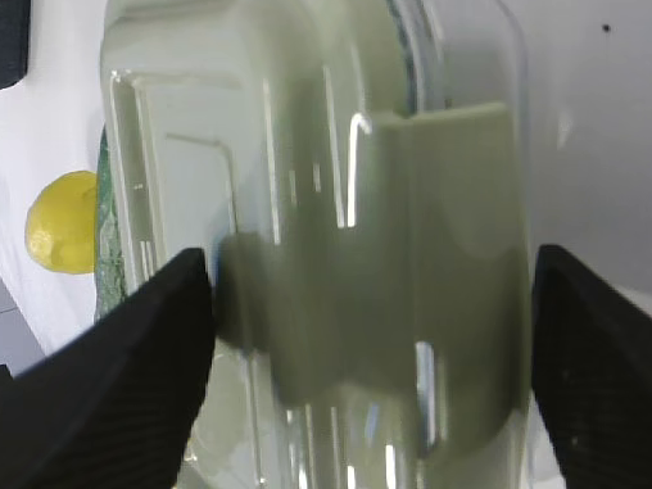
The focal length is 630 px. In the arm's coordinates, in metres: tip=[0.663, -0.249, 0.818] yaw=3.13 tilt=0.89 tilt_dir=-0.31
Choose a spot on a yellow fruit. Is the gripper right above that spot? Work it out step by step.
Yellow fruit: pixel (59, 232)
Going straight down, the gripper lands at: (369, 289)
Offset right in the image ≈ -0.254 m
Offset up in the image ≈ -0.053 m, ignoring height (the point only appears above the landing spot because of the viewpoint)
Image right, in the arm's axes = (cos(yaw), sin(yaw)) = (cos(3.13), sin(3.13)) = (-1.000, 0.012)
Image up, in the arm's axes = (-sin(yaw), cos(yaw)) = (-0.012, -1.000)
Move = offset right × image right + offset up × image up = -0.254 × (-1.000, 0.012) + (-0.053) × (-0.012, -1.000) = (0.255, 0.050) m
Goal = tip + move = (0.663, -0.249) + (0.255, 0.050) = (0.918, -0.199) m
Length of the move = √(0.255² + 0.050²) = 0.260 m
Lined up (within 0.02 m)? 0.260 ≥ 0.02, so no
